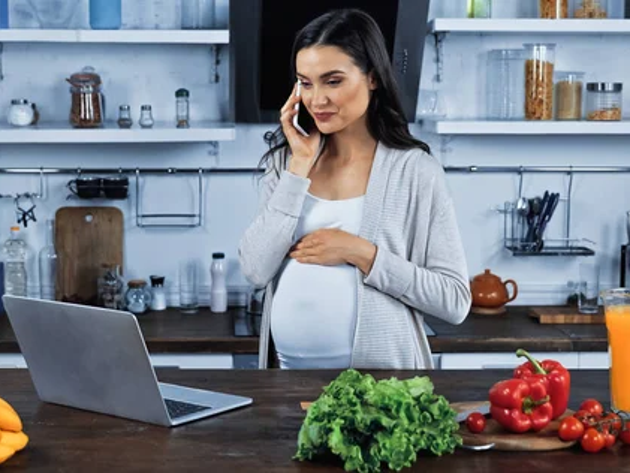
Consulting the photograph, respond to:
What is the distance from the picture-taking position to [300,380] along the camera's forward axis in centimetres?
240

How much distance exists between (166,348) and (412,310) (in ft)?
4.17

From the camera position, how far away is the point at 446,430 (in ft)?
6.15

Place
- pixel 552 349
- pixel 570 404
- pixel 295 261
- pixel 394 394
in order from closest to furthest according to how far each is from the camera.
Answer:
pixel 394 394, pixel 570 404, pixel 295 261, pixel 552 349

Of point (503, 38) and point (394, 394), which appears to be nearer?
point (394, 394)

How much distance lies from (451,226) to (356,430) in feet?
2.97

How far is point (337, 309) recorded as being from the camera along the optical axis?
2.62 meters

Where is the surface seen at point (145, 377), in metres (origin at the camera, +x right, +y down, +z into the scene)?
(-0.29, 0.24, 2.02)

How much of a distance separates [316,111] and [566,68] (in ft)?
6.61

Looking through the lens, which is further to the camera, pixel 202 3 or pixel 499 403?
pixel 202 3

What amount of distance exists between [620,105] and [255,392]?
240cm

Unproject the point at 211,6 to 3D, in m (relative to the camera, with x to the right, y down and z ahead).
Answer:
(-0.37, -0.82, 4.20)

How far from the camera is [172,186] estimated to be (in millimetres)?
4333

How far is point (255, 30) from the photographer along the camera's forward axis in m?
4.03

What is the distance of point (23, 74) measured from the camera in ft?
13.9

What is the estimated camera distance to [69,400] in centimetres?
217

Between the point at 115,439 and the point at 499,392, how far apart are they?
2.11 ft

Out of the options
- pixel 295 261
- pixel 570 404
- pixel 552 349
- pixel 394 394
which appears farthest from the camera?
pixel 552 349

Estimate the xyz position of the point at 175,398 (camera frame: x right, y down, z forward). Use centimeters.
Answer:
(-26, 31, 223)

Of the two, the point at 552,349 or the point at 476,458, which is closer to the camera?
the point at 476,458

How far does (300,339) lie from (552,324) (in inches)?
65.8

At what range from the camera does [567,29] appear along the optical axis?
4.08 m

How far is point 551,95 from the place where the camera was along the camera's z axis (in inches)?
165
